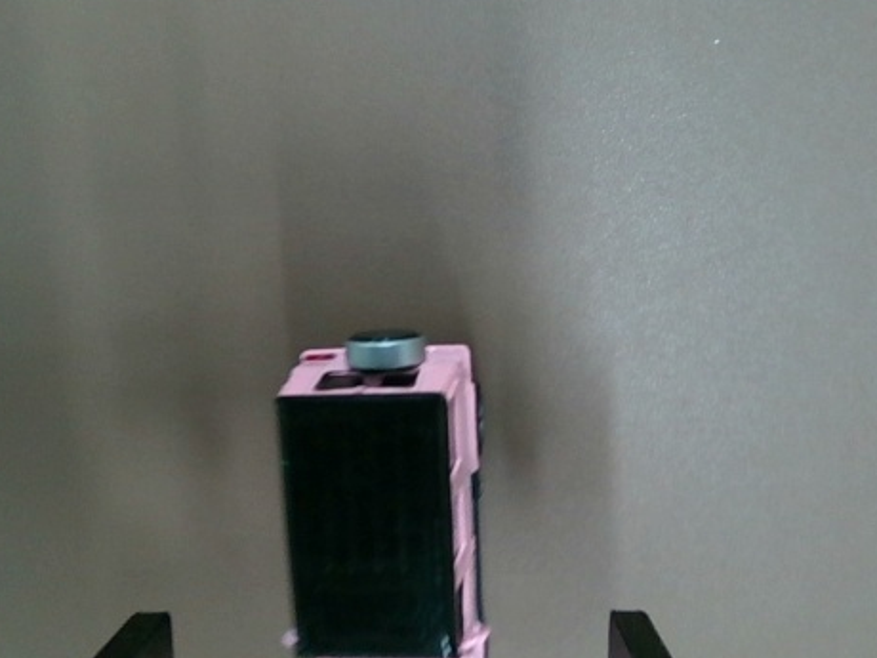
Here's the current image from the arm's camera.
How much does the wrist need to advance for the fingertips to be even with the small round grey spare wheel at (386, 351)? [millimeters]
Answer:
around 29 millimeters
